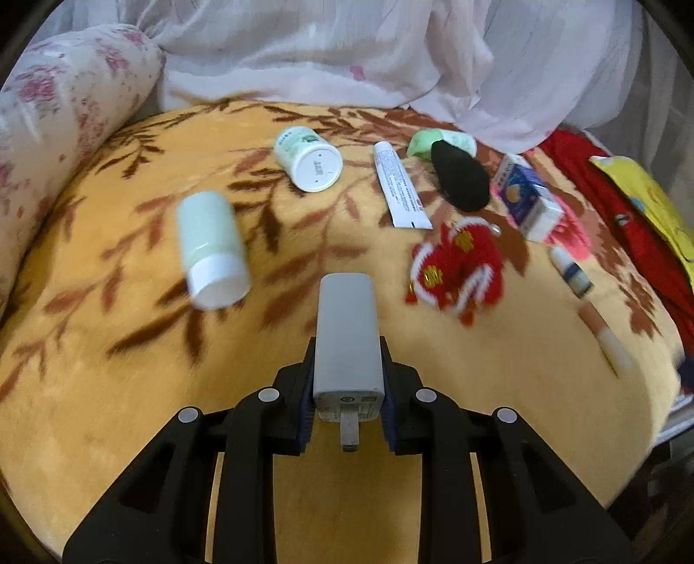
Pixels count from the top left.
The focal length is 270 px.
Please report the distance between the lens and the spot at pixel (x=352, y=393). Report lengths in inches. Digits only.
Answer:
3.1
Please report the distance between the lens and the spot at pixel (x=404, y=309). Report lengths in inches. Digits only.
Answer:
6.7
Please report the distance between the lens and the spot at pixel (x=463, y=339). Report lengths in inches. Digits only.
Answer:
6.1
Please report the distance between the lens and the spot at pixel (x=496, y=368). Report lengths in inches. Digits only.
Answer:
5.3
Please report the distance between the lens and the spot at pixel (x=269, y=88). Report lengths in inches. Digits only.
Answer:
14.3
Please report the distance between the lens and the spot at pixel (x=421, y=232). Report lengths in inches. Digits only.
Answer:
8.8
